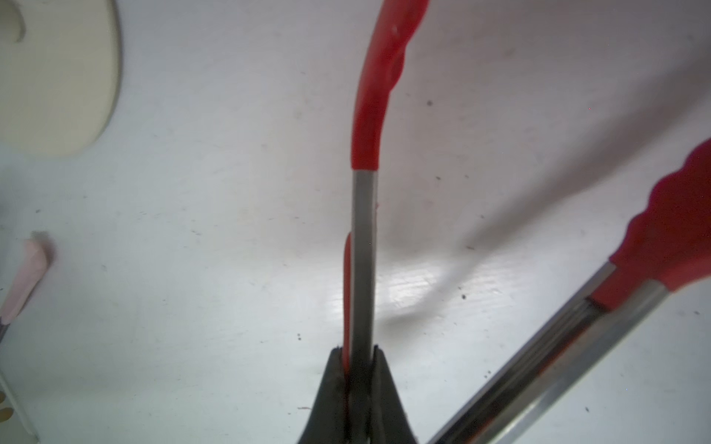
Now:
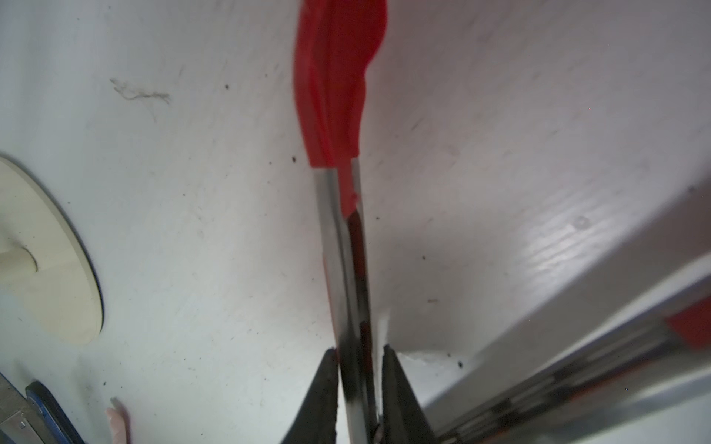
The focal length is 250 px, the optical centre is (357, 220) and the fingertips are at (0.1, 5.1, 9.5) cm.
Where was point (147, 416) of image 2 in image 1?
[89, 265]
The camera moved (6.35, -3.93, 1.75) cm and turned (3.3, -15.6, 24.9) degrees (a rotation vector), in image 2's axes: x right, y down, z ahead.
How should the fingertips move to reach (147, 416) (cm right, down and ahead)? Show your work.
In image 1: (89, 265)
Lens distortion: small
With the camera's turn undone = (89, 265) rotated by (-3.3, 15.6, -24.9) degrees = (235, 347)
Disparity in x = 235 - 147 = 88 px
Pixels from centre = 235 - 357 = -122 px
Depth = (focal length * move right - pixels from centre * move ahead) / disparity = (250 * 6.35 - (-122) * 1.75) / 88 = (1587.5 - (-213.5)) / 88 = 1801 / 88 = 20.5 cm
Right of the camera ≈ -17.3 cm
Down from the camera ≈ 15.0 cm
From the fingertips = (right, down, depth) - fingertips = (-17.3, 15.0, 20.5) - (0.1, 5.1, 9.5) = (-17.4, 9.9, 11.0) cm
Between the fingers? no
